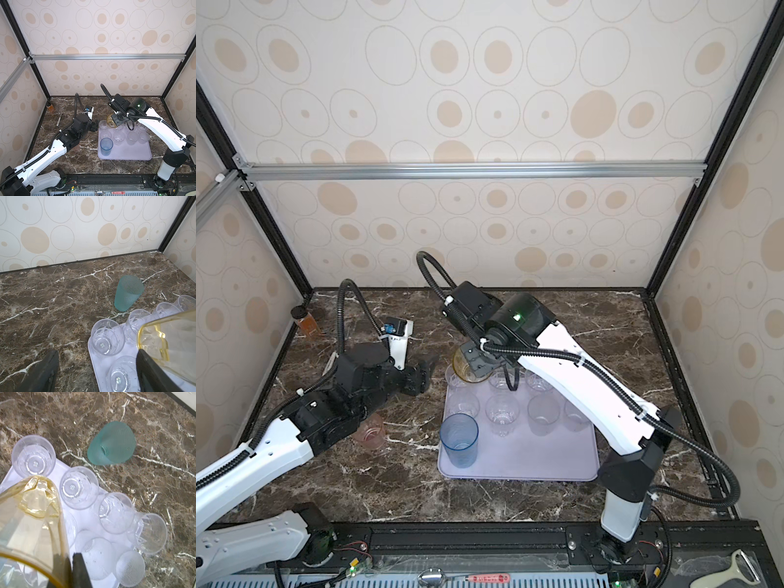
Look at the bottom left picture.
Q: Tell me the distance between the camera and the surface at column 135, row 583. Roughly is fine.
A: Approx. 36 centimetres
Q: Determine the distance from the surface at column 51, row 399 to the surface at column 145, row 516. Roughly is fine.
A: Approx. 36 centimetres
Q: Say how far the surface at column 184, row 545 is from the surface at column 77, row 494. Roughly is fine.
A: Approx. 37 centimetres
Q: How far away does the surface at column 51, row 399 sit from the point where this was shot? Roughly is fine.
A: Approx. 36 centimetres
